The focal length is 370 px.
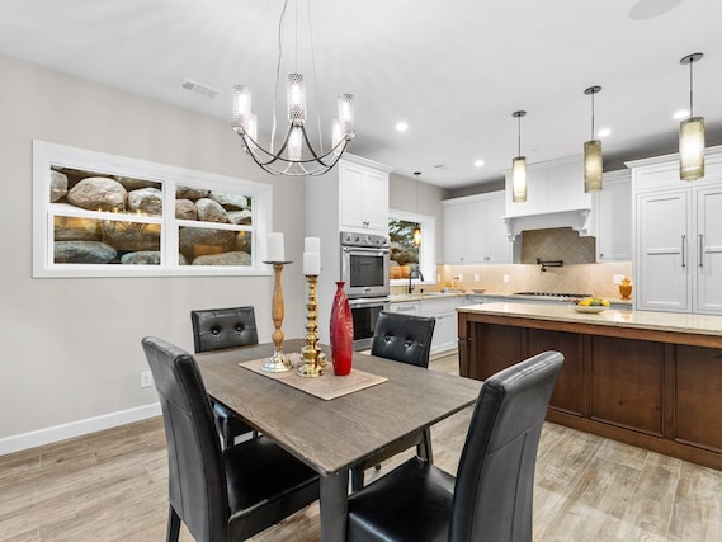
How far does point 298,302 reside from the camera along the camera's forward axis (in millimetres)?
4101

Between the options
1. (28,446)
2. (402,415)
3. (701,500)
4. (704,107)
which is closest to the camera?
(402,415)

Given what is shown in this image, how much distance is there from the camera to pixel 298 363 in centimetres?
194

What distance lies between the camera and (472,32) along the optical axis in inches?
89.9

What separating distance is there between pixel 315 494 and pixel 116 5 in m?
2.66

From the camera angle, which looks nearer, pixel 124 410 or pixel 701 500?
pixel 701 500

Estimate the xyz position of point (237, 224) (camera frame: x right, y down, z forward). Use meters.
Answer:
(-1.28, -0.49, 3.87)

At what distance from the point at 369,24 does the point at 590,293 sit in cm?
464

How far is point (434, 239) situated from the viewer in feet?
20.7

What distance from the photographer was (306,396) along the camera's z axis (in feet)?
4.83

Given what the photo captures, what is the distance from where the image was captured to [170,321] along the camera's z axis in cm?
327

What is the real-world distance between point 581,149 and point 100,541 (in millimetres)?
5438

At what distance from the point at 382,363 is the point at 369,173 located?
275 cm

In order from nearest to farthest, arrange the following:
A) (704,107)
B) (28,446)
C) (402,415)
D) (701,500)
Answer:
(402,415), (701,500), (28,446), (704,107)

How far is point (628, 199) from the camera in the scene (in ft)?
14.9

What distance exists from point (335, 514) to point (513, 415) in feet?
1.94

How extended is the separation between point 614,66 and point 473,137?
1.56 m

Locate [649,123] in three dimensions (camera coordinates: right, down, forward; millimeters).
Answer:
(2859, -1461, 3688)

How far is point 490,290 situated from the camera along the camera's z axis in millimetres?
6180

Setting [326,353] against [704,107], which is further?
[704,107]

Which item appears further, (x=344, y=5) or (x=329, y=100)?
(x=329, y=100)

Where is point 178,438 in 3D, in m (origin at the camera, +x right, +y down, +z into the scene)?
(-0.64, 0.58, 1.31)

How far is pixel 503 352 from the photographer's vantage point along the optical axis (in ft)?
11.1
